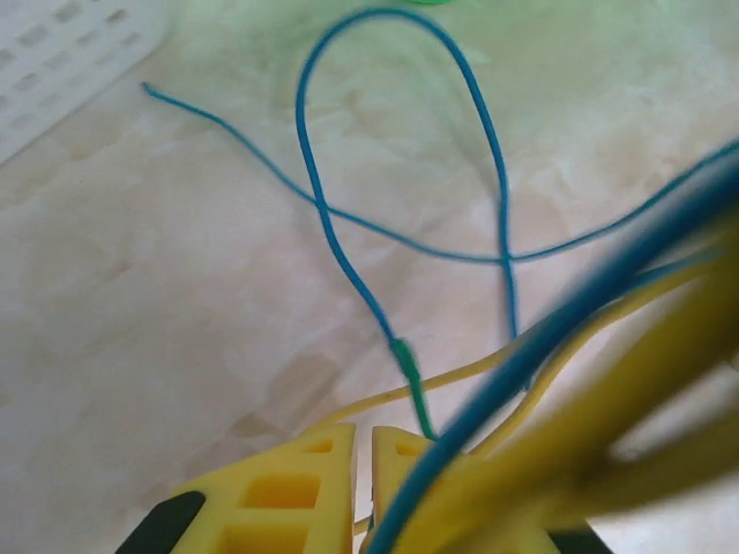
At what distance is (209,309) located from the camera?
153mm

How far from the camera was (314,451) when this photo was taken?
0.079 metres

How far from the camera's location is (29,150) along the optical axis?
0.521 ft

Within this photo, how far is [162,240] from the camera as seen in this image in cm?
15.6

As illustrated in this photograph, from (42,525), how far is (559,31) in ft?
0.822

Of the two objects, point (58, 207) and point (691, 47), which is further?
point (691, 47)

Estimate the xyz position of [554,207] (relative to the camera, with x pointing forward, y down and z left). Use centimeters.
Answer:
(16.4, -2.7, -7.0)

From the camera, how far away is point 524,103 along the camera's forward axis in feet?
0.558

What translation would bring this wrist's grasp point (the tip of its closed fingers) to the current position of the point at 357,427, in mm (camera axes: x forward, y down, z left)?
(56, 14, 2)

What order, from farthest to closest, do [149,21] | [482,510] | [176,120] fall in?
[176,120] → [149,21] → [482,510]

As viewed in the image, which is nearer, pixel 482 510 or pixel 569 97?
pixel 482 510

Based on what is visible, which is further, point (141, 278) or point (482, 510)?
point (141, 278)

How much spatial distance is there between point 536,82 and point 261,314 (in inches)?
5.27

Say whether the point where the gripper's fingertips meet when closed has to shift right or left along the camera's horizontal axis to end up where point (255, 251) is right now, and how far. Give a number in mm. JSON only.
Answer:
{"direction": "left", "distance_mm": 37}

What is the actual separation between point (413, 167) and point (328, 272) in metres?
0.049

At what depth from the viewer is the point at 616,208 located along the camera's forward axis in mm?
165

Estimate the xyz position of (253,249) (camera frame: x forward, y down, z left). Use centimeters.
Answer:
(15.7, -1.1, 3.7)

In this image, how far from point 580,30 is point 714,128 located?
6.4cm

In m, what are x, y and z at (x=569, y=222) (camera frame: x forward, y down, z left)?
(0.164, -0.021, -0.075)

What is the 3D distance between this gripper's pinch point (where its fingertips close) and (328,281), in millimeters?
72

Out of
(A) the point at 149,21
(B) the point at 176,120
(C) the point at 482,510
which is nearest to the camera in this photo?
(C) the point at 482,510

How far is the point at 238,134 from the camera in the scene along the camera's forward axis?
163 mm

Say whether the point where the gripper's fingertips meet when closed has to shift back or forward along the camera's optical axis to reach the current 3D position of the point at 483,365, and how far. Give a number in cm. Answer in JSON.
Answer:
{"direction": "forward", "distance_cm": 6.0}

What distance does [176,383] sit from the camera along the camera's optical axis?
0.149m

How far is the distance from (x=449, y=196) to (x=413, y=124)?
30 mm

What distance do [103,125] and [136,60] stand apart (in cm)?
2.6

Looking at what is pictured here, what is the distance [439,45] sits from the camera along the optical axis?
17.2cm
